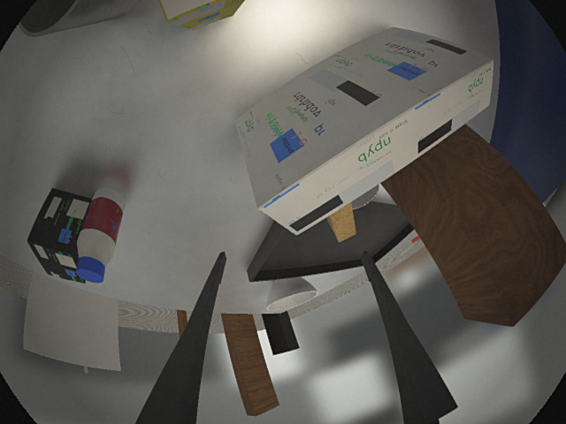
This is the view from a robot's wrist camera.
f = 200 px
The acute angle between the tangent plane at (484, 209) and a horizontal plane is 90°.
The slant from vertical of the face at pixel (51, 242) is 0°.
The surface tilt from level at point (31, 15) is 89°.
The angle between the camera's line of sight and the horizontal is 37°.
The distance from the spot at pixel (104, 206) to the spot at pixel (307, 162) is 20.3 centimetres.
